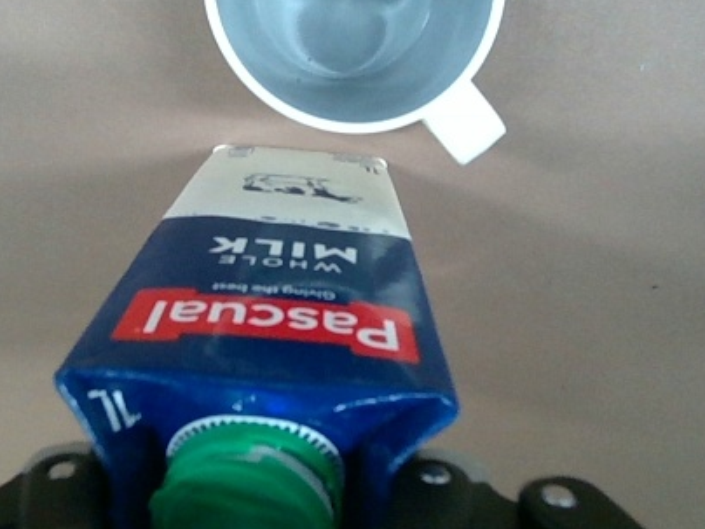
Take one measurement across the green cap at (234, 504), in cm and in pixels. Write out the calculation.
Actual size ≈ 3.3 cm
Edges: (149, 504), (341, 504)
Size in the image = 341 − 149 = 192 px
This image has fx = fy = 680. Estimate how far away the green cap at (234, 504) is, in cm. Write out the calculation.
Depth = focal length × actual size / size in the image = 680 × 3.3 / 192 = 11.7 cm
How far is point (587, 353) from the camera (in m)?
0.31
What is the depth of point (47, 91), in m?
0.29
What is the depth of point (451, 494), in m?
0.11
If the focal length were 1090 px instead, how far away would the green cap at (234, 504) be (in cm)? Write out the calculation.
Depth = focal length × actual size / size in the image = 1090 × 3.3 / 192 = 18.7 cm
